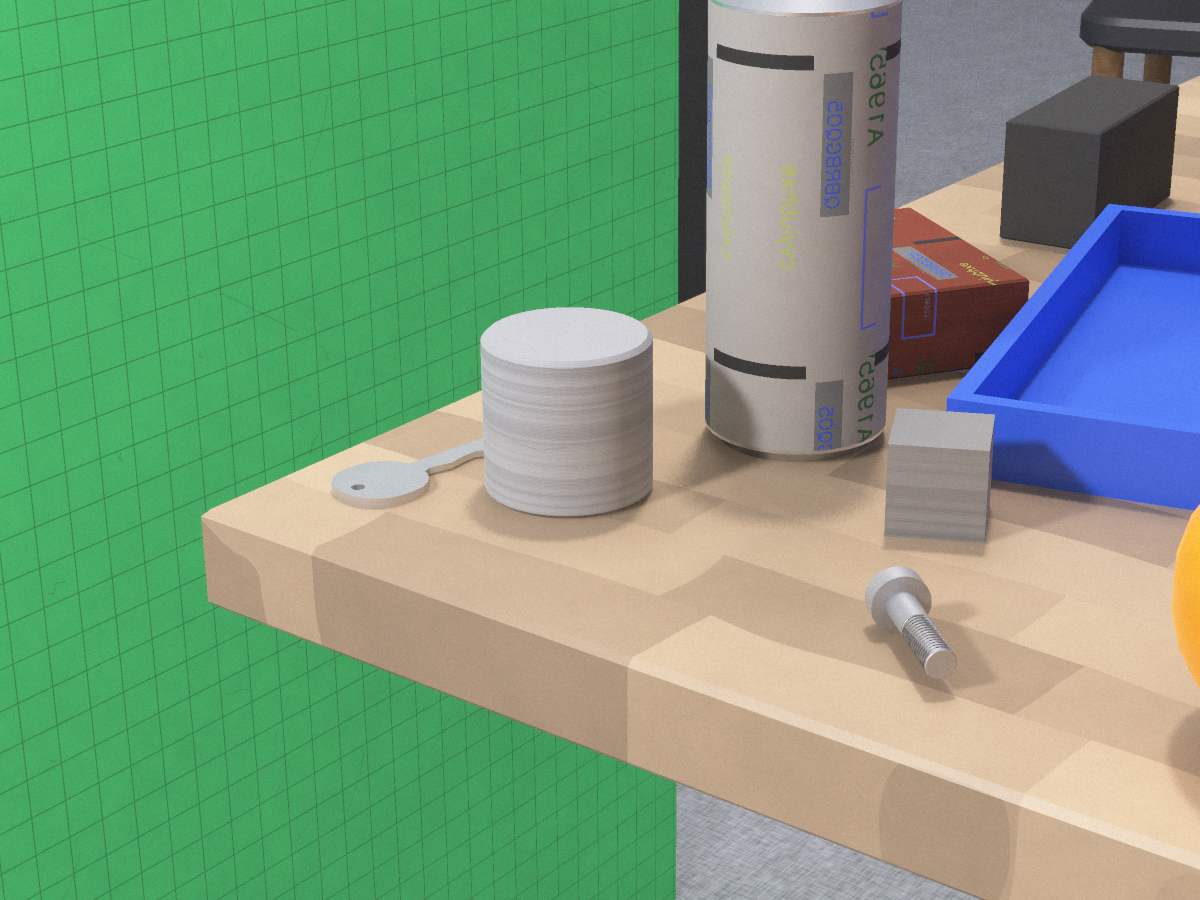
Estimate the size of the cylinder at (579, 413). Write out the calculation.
Actual size ~ 4.6 cm
Opposite edges: (483, 413), (652, 413)
Size in the image = 652 - 483 = 169 px
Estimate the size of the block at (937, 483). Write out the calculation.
Actual size ~ 3.5 cm
Opposite edges: (934, 539), (943, 411)
Size in the image = sqrt((943 - 934)**2 + (539 - 411)**2) = 128 px
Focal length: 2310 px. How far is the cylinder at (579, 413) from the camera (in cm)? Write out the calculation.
Depth = focal length * actual size / size in the image = 2310 * 4.6 / 169 = 62.9 cm
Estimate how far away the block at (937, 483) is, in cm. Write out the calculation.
Depth = focal length * actual size / size in the image = 2310 * 3.5 / 128 = 63.2 cm
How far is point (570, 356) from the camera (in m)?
0.614
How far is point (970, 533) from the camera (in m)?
0.610
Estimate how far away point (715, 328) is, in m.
0.660
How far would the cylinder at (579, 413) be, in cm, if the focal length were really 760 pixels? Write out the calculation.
Depth = focal length * actual size / size in the image = 760 * 4.6 / 169 = 20.7 cm
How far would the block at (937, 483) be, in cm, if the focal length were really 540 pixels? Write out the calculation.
Depth = focal length * actual size / size in the image = 540 * 3.5 / 128 = 14.8 cm
